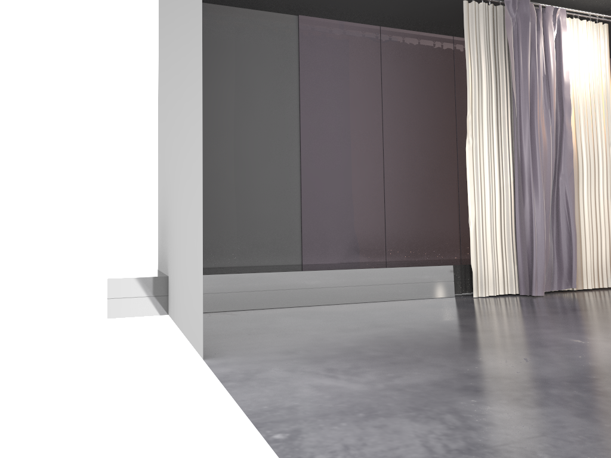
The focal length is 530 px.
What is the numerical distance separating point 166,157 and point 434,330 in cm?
250

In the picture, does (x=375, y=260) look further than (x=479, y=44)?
Yes

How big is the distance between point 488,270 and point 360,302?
1308 millimetres

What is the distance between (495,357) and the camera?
252 cm

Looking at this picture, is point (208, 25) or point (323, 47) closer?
point (208, 25)

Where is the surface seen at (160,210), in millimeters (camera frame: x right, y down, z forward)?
(-1316, 72, 4807)

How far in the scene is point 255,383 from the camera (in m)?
2.14

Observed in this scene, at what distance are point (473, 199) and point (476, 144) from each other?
0.53 metres

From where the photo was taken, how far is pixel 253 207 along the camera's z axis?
5.45m

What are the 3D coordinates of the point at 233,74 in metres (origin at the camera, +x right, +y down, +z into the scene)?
(-0.74, -1.33, 5.47)

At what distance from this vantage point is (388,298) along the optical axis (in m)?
4.77

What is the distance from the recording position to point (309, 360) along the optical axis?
252cm

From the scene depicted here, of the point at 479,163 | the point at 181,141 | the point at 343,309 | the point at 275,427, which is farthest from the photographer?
the point at 479,163

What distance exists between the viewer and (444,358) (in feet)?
8.28

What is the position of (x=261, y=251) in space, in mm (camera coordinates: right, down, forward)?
(-458, 500, 5446)

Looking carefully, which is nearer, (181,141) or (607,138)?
(181,141)

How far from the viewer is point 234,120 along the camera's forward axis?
17.8ft

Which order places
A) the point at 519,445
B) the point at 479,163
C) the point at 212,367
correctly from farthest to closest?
1. the point at 479,163
2. the point at 212,367
3. the point at 519,445

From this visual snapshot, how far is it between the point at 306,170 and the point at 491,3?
8.53 ft

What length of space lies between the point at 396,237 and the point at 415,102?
1.60 meters

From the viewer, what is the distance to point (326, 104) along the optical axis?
19.0 feet

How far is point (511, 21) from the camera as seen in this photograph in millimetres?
5084

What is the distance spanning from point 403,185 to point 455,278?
1.42 meters
